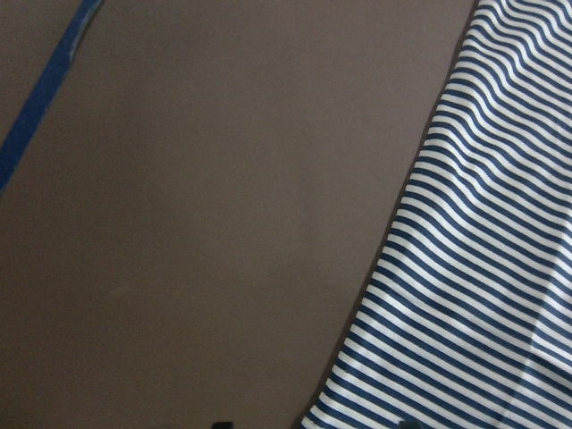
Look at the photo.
Operator: Depth of the spot at pixel (205,289) from the viewer? Reply in plain English.
Robot: 18.3 cm or so.
Operator: Next, the distance between the spot at pixel (205,289) and the spot at pixel (158,342). Reply in plain English.
Robot: Straight line: 2.9 cm.
Operator: distance from camera to the spot at pixel (147,310)? Reply in plain English.
Robot: Somewhere near 17.9 cm.
Operator: i need the depth for the spot at pixel (96,298)
Reply in plain English.
Robot: Estimated at 17.8 cm.
Operator: How far off is the spot at pixel (147,310) from the spot at pixel (96,298)? Reply in plain English.
Robot: I'd say 2.2 cm.
Operator: Please tell me the depth of the spot at pixel (487,338) as seen from the camera. Reply in plain English.
Robot: The depth is 19.4 cm.
